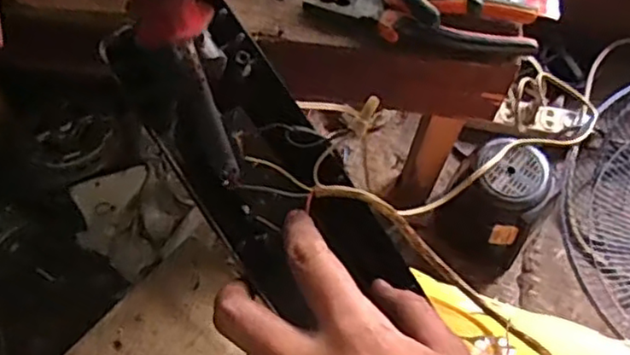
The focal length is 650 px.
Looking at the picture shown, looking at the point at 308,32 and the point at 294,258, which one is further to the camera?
the point at 308,32

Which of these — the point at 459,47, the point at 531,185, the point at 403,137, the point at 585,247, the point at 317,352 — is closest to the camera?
the point at 317,352

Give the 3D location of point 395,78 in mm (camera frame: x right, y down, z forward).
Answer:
(72, -88, 581)

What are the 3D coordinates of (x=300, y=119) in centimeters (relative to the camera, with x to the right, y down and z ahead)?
(-0.7, -3.0, 33.6)

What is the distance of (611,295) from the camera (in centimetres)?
74.1

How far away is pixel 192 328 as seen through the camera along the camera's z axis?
59.1 centimetres

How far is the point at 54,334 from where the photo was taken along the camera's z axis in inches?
29.34

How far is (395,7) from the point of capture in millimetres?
541

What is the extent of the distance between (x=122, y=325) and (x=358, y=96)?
30.2 centimetres

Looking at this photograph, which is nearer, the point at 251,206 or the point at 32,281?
the point at 251,206

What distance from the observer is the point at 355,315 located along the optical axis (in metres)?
0.265

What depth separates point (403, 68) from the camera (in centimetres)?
56.6

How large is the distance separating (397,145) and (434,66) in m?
0.321

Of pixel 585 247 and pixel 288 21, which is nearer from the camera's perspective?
pixel 288 21

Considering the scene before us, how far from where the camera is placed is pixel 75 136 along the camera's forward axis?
2.516 feet

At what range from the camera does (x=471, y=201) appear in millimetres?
791

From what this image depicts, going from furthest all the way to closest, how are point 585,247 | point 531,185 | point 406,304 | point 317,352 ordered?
1. point 585,247
2. point 531,185
3. point 406,304
4. point 317,352

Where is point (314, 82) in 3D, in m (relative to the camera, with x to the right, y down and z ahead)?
(0.000, -0.087, 0.594)

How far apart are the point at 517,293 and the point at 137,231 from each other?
0.457 m

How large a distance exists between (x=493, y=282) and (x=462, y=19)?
14.36 inches

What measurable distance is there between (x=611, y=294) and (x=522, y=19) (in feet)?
1.204

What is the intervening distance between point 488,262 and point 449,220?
69mm

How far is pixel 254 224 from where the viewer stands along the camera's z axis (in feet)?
1.057
